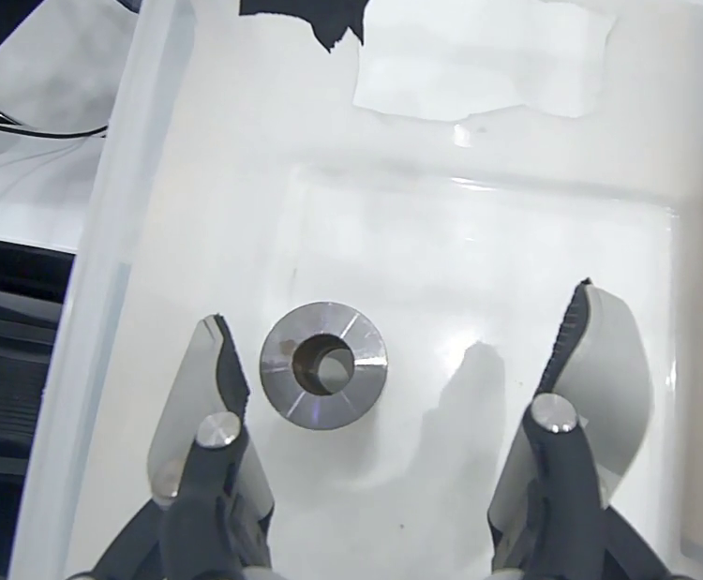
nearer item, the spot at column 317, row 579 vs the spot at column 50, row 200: spot at column 317, row 579
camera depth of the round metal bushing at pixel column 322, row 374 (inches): 5.5
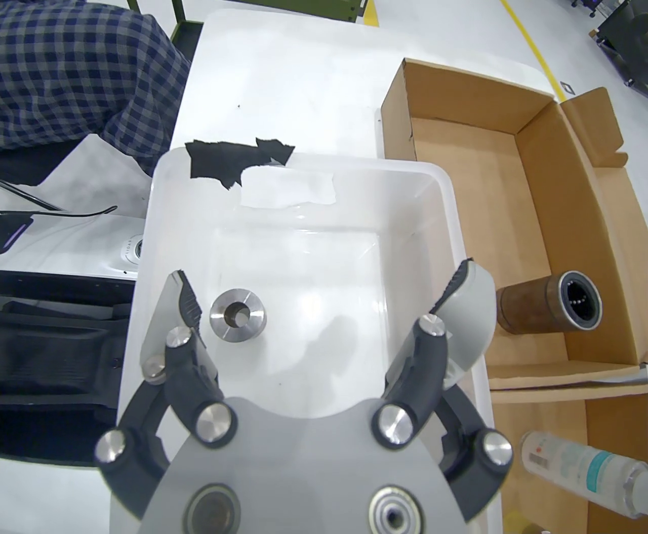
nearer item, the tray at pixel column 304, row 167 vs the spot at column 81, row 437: tray at pixel column 304, row 167
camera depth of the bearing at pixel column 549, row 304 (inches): 7.5
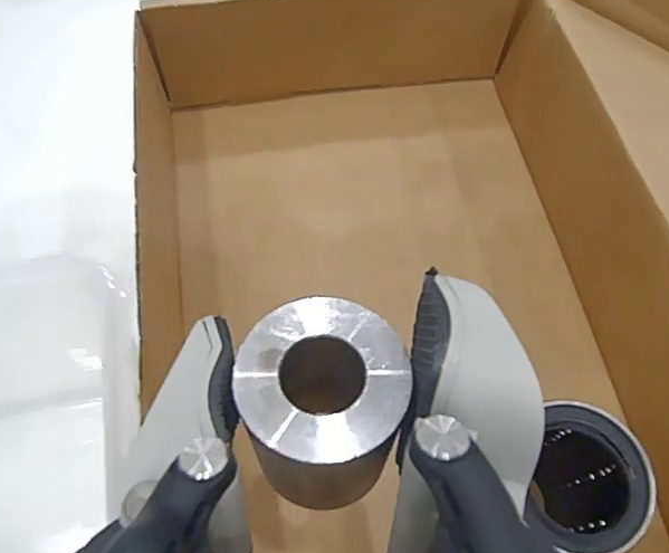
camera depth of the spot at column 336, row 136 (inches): 12.6
